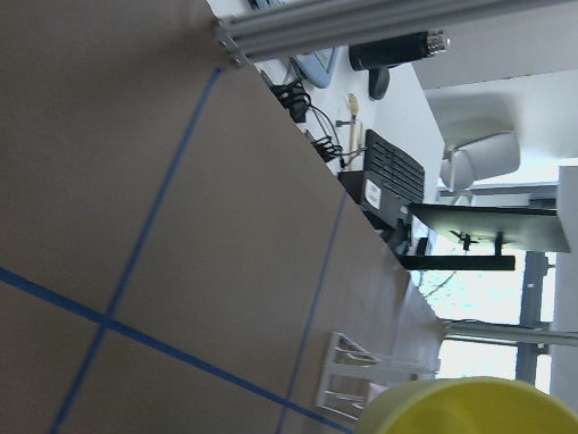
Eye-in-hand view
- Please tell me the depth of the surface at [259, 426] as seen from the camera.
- Depth: 768 millimeters.
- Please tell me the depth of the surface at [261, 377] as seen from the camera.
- Depth: 773 millimeters.
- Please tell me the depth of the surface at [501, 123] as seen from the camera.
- Depth: 2600 millimeters.
